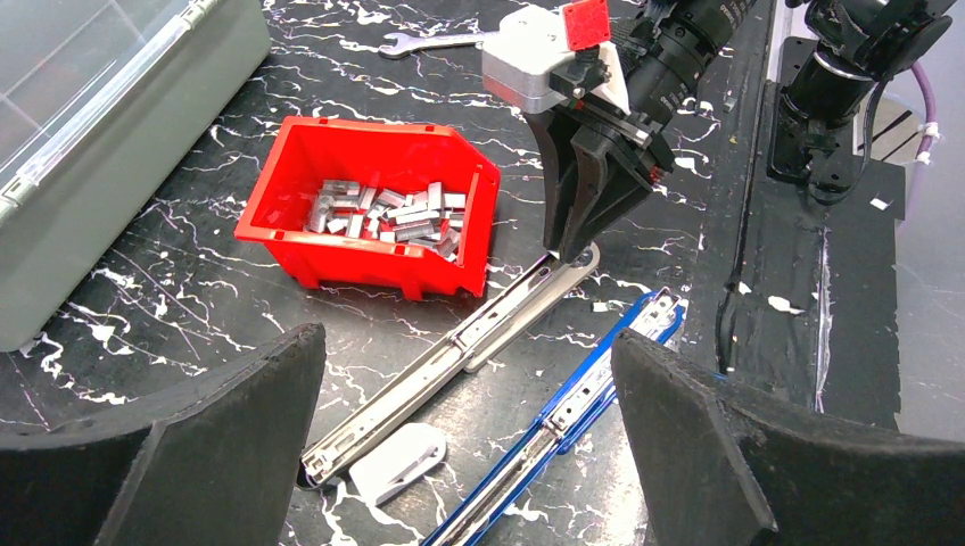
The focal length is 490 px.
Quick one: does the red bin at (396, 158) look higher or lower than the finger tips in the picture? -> higher
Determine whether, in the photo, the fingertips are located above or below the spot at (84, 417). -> above
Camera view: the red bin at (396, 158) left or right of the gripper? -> left
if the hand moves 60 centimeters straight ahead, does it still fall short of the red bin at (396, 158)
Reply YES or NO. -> NO
